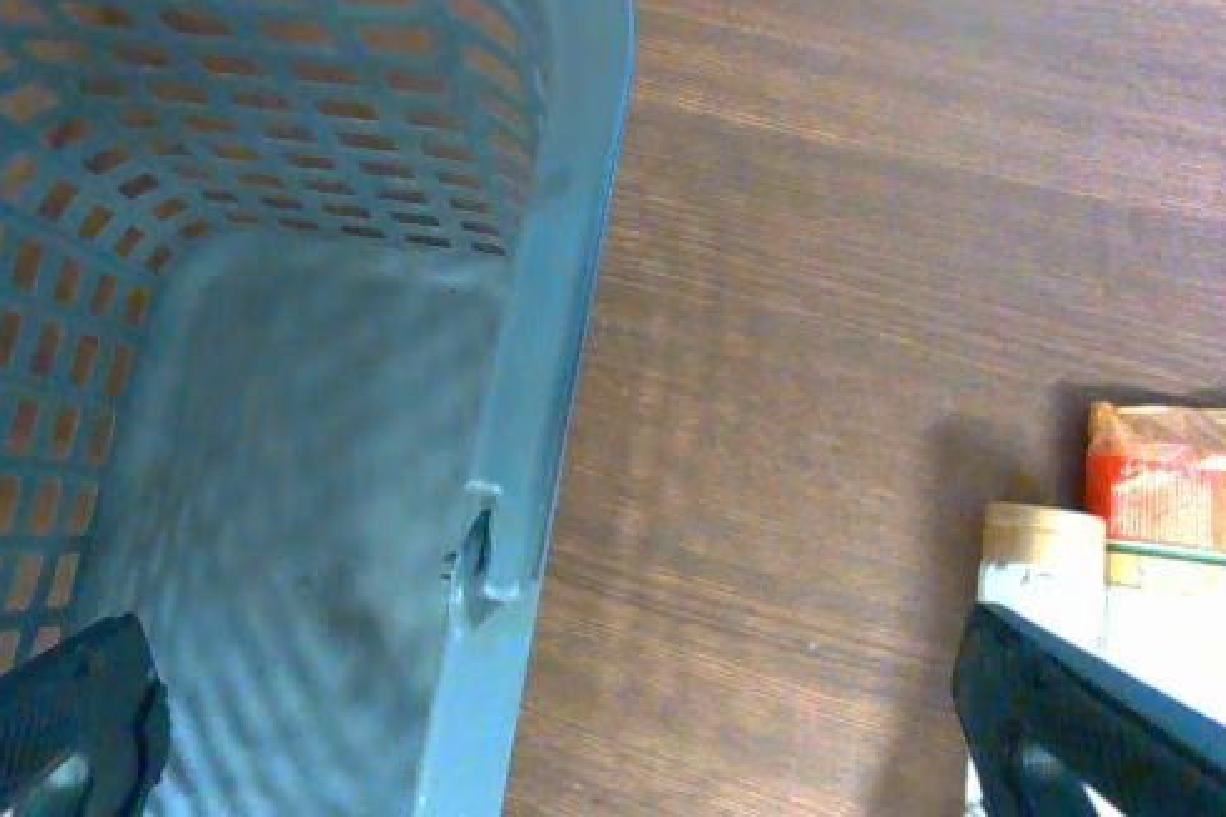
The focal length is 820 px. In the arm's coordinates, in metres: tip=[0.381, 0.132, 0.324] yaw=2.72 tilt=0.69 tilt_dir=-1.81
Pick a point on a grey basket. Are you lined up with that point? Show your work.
Grey basket: pixel (537, 291)
Spot straight below the gripper: (653, 575)
Error right in the picture ~ -0.010 m
Error up in the picture ~ 0.058 m
Picture right, in the arm's axes = (cos(yaw), sin(yaw)) = (cos(2.72), sin(2.72)) = (-0.912, 0.409)
Picture up, in the arm's axes = (-sin(yaw), cos(yaw)) = (-0.409, -0.912)
Move = error right * picture right + error up * picture up = -0.010 * (-0.912, 0.409) + 0.058 * (-0.409, -0.912) = (-0.015, -0.057) m
New position = tip + move = (0.381, 0.132) + (-0.015, -0.057) = (0.366, 0.075) m
Length of the move = sqrt((-0.015)**2 + (-0.057)**2) = 0.059 m
Lined up (within 0.02 m)? 0.059 >= 0.02, so no
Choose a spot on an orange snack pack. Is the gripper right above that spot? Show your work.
Orange snack pack: pixel (1199, 479)
Spot straight below the gripper: (653, 575)
Error right in the picture ~ 0.246 m
Error up in the picture ~ 0.045 m
Picture right, in the arm's axes = (cos(yaw), sin(yaw)) = (cos(2.72), sin(2.72)) = (-0.912, 0.409)
Picture up, in the arm's axes = (-sin(yaw), cos(yaw)) = (-0.409, -0.912)
Move = error right * picture right + error up * picture up = 0.246 * (-0.912, 0.409) + 0.045 * (-0.409, -0.912) = (-0.243, 0.060) m
New position = tip + move = (0.381, 0.132) + (-0.243, 0.060) = (0.138, 0.192) m
Length of the move = sqrt((-0.243)**2 + 0.060**2) = 0.250 m
Lined up (within 0.02 m)? 0.250 >= 0.02, so no
